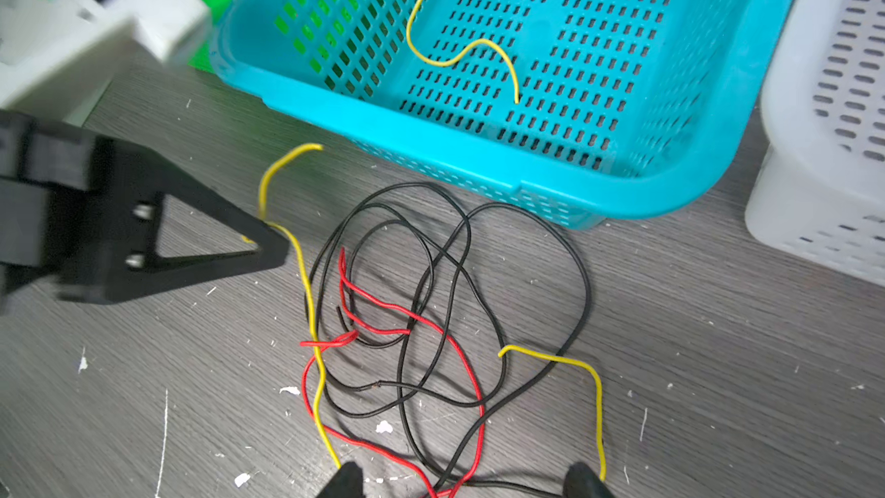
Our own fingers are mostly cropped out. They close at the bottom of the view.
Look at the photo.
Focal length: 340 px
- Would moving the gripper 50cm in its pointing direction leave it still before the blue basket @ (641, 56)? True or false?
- false
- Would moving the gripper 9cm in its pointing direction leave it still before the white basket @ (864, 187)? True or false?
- false
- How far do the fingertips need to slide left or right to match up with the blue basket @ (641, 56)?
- I need to move sideways to line up with the blue basket @ (641, 56), and the move is 4.6in right.
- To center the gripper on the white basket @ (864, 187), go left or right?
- Relative to the gripper, the white basket @ (864, 187) is on the right.
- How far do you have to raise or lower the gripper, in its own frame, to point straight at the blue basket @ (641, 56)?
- The TCP, moving up or down in the end effector's frame to center on the blue basket @ (641, 56), needs to go 4.5in up.
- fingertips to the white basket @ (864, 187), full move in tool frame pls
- The hand-frame displacement from the fingertips to the white basket @ (864, 187) is 4.5in right, 2.6in up and 1.5in forward.
